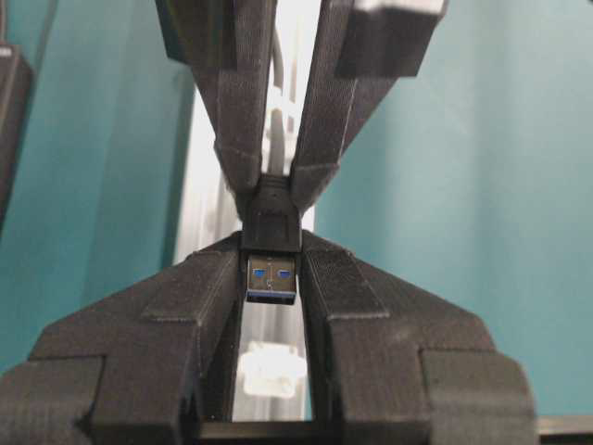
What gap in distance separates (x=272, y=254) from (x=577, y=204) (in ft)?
0.711

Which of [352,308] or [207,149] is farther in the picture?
[207,149]

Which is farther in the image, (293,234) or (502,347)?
(502,347)

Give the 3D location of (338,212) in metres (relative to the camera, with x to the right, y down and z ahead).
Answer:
(0.026, -0.004, 0.292)

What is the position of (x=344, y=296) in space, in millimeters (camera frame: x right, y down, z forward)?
(10, 13, 99)

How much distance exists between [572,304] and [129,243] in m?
0.215

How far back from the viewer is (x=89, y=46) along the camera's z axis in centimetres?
31.7

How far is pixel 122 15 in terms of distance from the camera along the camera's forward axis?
1.064 feet

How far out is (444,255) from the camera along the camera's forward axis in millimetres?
288

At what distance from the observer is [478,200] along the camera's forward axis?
0.300 meters

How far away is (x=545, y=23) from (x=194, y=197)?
22.9cm

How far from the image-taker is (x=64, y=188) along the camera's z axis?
28.8cm

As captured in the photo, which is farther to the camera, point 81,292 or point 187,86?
point 187,86

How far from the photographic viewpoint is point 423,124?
313 mm

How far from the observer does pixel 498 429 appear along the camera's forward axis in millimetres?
68

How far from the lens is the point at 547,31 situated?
0.339 metres
